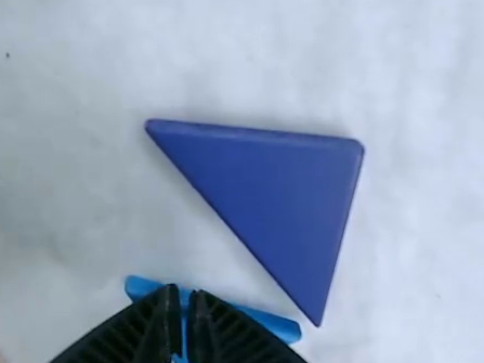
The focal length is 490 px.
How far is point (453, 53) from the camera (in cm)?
9.7
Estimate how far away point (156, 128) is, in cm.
10.2
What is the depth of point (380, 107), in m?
0.10
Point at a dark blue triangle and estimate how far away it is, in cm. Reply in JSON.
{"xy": [272, 195], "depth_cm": 10.6}
